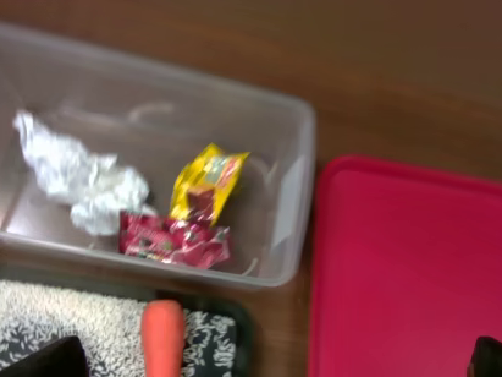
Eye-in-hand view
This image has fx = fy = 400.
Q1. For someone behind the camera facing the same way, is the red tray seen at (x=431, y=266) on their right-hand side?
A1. yes

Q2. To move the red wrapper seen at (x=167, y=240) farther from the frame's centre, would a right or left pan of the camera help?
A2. right

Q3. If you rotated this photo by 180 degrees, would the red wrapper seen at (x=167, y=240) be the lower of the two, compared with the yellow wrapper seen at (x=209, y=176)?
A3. no

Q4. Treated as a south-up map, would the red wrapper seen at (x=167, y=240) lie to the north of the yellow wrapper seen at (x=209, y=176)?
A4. yes

